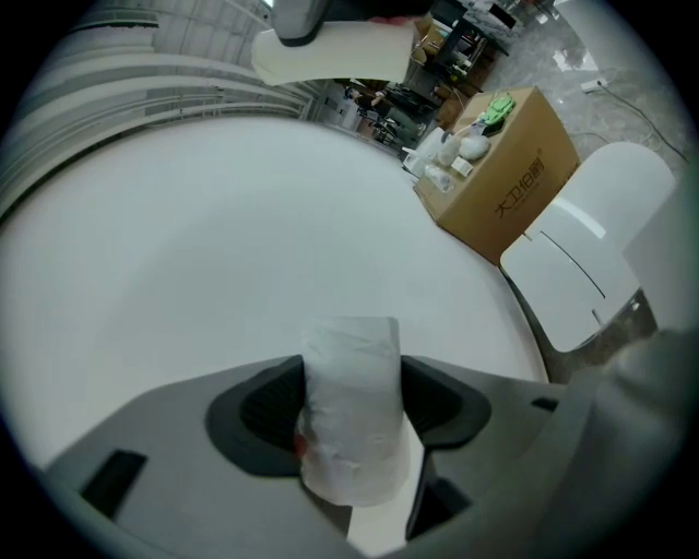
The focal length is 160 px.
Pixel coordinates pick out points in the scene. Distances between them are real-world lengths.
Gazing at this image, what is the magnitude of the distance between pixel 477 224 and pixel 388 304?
0.599 m

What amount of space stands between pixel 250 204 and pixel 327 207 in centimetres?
18.3

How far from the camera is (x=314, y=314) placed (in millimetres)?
209

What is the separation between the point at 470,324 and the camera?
0.355m

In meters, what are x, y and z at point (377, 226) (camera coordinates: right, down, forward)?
(0.080, -0.146, 0.443)

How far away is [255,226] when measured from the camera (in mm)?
254

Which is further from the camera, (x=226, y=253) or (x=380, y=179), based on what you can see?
(x=380, y=179)

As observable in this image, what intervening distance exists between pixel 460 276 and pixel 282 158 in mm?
738

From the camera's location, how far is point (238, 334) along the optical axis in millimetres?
153

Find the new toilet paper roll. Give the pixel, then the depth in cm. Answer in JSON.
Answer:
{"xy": [353, 420], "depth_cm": 6.4}

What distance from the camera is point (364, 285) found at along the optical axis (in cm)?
28.6

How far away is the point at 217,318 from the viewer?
0.494 ft

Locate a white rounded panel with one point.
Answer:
(584, 234)

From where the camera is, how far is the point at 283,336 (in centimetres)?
17.5

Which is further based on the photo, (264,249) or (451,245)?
(451,245)

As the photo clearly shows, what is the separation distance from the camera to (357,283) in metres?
0.281

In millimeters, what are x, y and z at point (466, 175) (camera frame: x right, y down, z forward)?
(452, -398, 489)

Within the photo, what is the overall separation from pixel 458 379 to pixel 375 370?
37 millimetres

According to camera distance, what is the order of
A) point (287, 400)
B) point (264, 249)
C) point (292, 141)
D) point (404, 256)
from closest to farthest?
1. point (287, 400)
2. point (264, 249)
3. point (404, 256)
4. point (292, 141)
